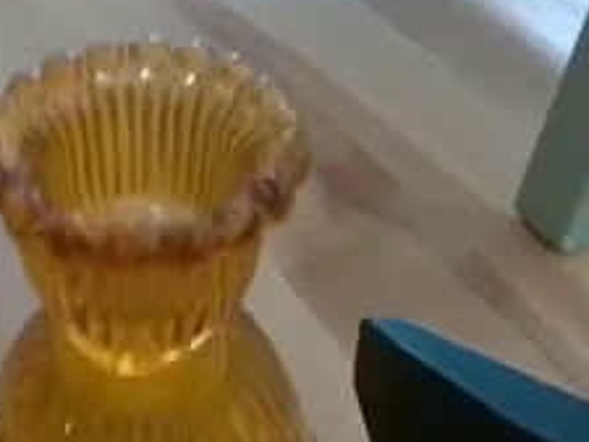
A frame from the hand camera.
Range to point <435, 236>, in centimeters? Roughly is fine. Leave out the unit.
22
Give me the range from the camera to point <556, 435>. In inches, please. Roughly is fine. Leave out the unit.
3
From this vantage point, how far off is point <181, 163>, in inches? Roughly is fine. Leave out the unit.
4
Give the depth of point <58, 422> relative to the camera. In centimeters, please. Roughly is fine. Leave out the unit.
12
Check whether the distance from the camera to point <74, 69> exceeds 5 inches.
nope
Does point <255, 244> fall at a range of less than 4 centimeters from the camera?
nope
